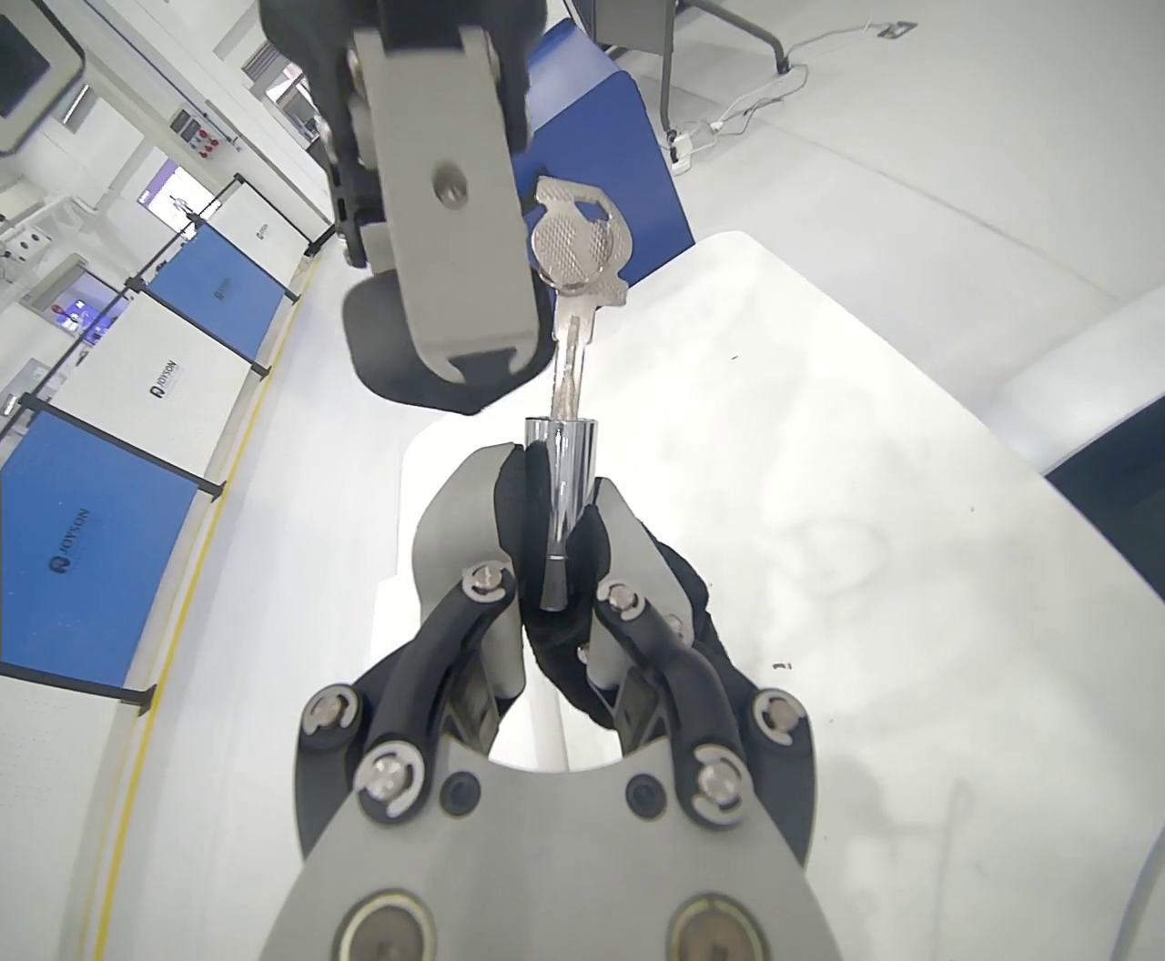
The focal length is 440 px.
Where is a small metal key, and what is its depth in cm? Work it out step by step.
Position in the image: (580, 255)
Edge pixels: (564, 419), (586, 185)
Size in the image = sqrt((586 - 564)^2 + (419 - 185)^2) = 235 px
Actual size: about 6.2 cm
Depth = focal length * actual size / size in the image = 440 * 6.2 / 235 = 11.6 cm
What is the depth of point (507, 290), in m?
0.09
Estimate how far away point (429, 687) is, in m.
0.07
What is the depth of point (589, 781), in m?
0.06
